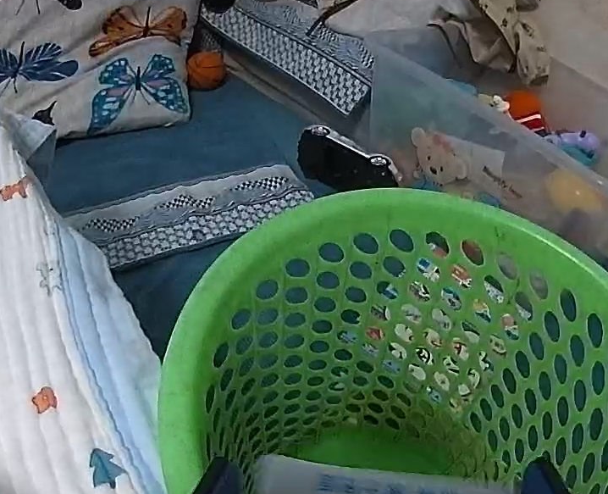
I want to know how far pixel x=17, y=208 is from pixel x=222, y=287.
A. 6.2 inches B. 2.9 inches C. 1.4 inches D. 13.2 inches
A. 6.2 inches
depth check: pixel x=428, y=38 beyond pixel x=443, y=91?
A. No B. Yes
B. Yes
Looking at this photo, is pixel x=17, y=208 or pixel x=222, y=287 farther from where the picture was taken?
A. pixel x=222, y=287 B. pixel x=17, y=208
B. pixel x=17, y=208
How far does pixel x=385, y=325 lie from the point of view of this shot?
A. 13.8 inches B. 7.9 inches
A. 13.8 inches
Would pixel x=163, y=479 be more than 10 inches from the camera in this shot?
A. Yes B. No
B. No
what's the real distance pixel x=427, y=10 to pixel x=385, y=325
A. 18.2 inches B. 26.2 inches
B. 26.2 inches
